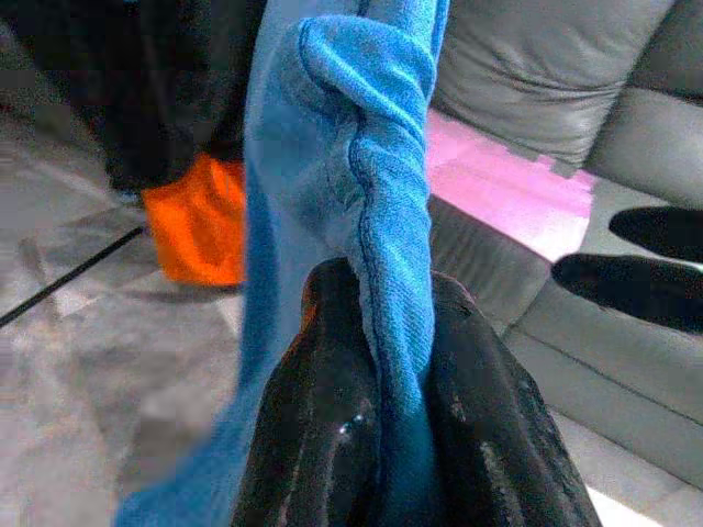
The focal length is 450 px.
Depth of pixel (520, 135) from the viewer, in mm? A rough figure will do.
About 1102 millimeters
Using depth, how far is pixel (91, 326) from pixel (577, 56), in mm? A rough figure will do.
About 1195 millimeters
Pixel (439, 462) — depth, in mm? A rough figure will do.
About 57 millimeters
